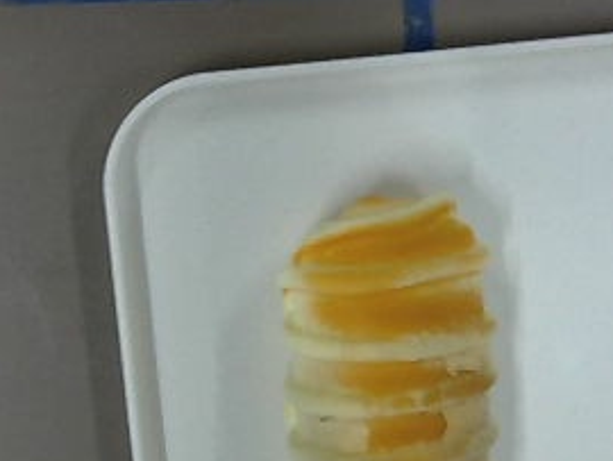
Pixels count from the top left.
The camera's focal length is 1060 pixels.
Question: distance from camera to point <53, 298>?
[A] 0.213 meters [B] 0.133 meters [C] 0.341 meters
Answer: C

Question: how far is point <148, 60> from point <355, 189> in real life
[A] 0.139 meters [B] 0.079 meters
Answer: B

Question: Estimate the distance from the camera to point <355, 189>.
[A] 0.910 meters [B] 0.347 meters [C] 0.562 meters
Answer: B

Question: So how far away from us is point <371, 178> in this picture?
[A] 1.595 meters [B] 0.347 meters [C] 0.162 meters [D] 0.744 meters
Answer: B

